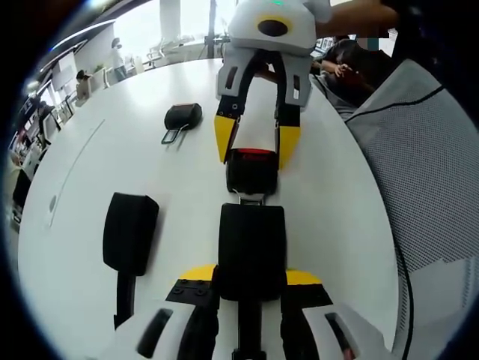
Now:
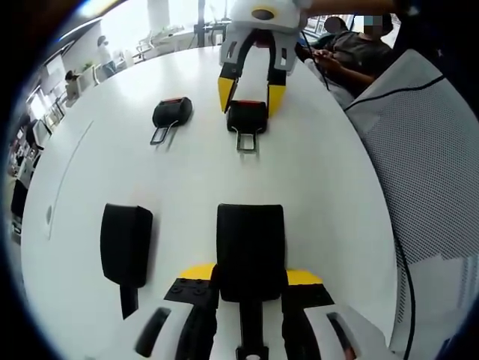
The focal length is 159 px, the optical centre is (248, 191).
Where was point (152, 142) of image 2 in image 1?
[163, 142]
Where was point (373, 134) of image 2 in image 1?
[374, 145]
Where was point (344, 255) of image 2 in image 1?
[344, 256]
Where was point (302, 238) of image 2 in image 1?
[303, 238]
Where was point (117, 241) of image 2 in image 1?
[121, 228]
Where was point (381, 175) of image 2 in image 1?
[380, 183]
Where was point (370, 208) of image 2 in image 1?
[369, 213]
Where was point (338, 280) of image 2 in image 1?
[338, 281]
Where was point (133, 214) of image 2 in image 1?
[141, 203]
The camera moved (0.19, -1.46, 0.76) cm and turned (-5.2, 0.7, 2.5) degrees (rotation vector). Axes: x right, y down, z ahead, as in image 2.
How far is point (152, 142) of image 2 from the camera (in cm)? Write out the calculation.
Match in image 1: (163, 142)
Lens distortion: too large to triangulate
Depth ≈ 16.4 cm
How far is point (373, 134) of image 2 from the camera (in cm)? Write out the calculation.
Match in image 1: (374, 145)
Lens distortion: too large to triangulate
Depth ≈ 19.6 cm
